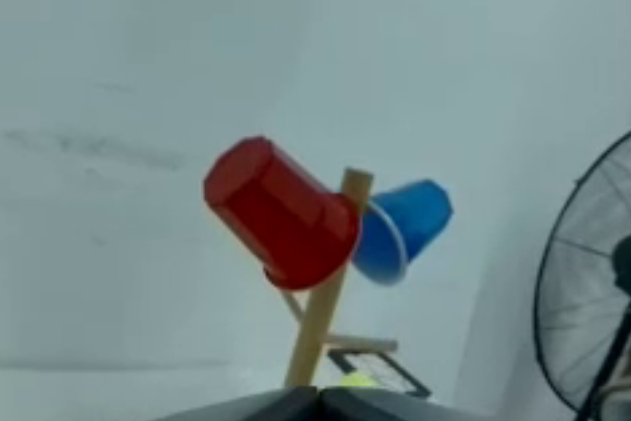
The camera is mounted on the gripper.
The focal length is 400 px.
Give me the range from the camera to the blue cup at pixel 401,218. Answer in centimeters. Write numbers in words.

Twenty-nine centimetres

will need to grip the red cup at pixel 294,223, how wide is it
Answer in centimeters. Write numbers in words.

Five centimetres

Measure the blue cup at pixel 401,218 to the red cup at pixel 294,223, straight line. Answer in centimeters. Write numbers in words.

Ten centimetres

In the real world, how long is the red cup at pixel 294,223 (centimeters)? Write numbers in words.

Nine centimetres

What length does the blue cup at pixel 401,218 have (centimeters)? Write numbers in words.

Nine centimetres

